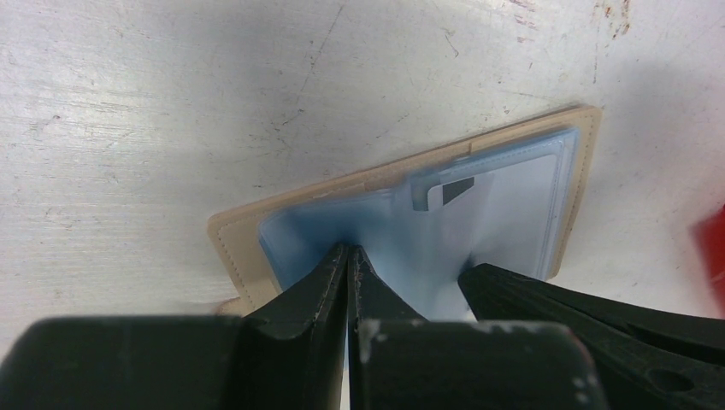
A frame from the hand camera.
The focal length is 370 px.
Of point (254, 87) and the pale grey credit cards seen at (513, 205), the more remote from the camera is the pale grey credit cards seen at (513, 205).
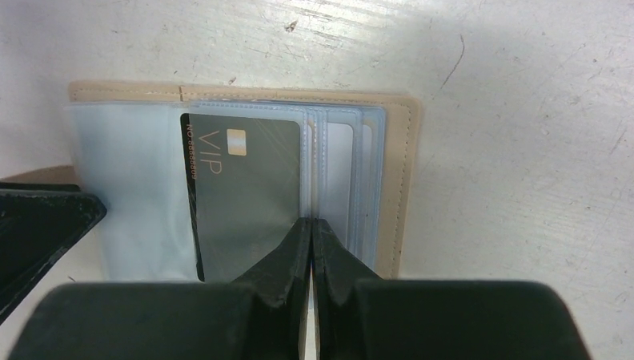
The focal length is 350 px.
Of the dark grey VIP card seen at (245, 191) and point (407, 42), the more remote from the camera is the dark grey VIP card seen at (245, 191).
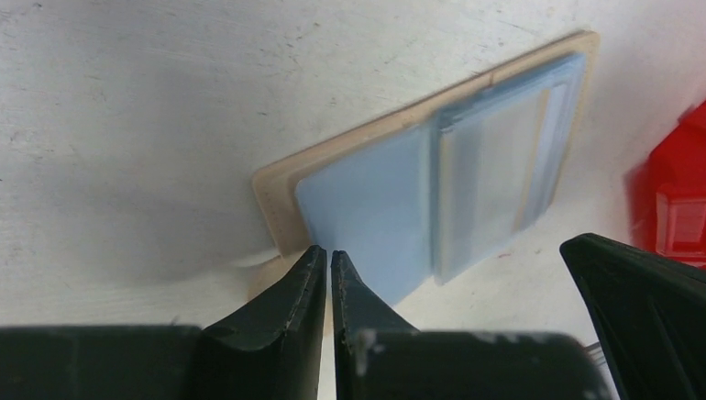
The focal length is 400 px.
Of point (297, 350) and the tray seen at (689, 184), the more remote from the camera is the tray seen at (689, 184).
